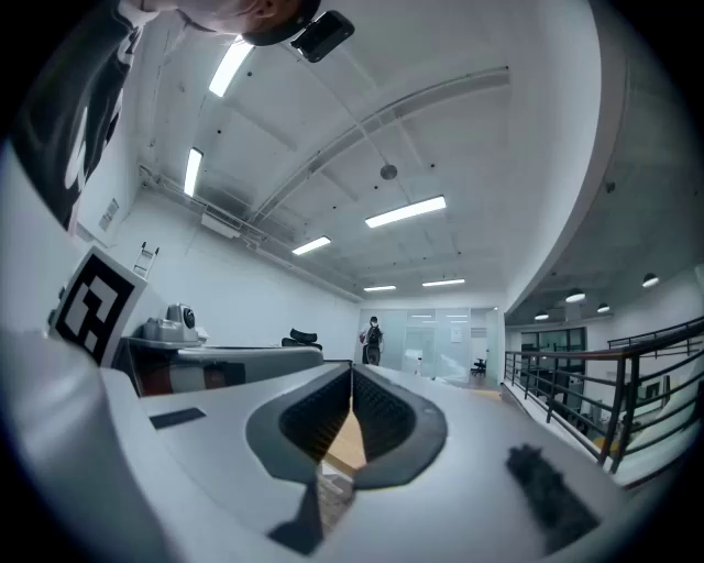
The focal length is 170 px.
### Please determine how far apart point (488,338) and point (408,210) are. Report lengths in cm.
520.5

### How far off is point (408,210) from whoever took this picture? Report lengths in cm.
213.2

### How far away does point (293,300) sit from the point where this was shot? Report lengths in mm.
4803

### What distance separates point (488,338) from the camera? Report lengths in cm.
443.0

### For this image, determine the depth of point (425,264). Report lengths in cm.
503.3

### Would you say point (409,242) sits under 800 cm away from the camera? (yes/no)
yes

